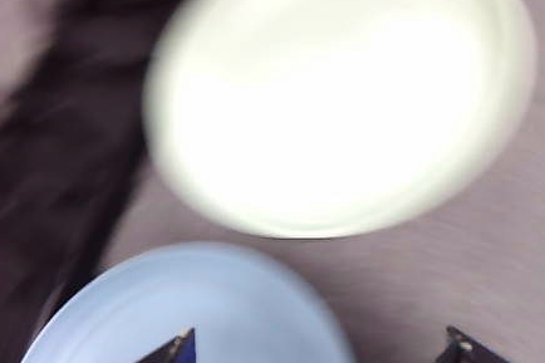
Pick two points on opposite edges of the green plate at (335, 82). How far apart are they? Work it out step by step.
True size ≈ 23.2 cm
Edges: (147, 84), (534, 84)
Size in pixels = 534 − 147 = 387 px
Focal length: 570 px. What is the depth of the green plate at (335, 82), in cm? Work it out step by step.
Distance = focal length × true size / size in pixels = 570 × 23.2 / 387 = 34.2 cm
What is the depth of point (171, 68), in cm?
36.5
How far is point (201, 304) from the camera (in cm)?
31.7
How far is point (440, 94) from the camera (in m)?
0.31
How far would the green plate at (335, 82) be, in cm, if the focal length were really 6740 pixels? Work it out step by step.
Distance = focal length × true size / size in pixels = 6740 × 23.2 / 387 = 404.1 cm
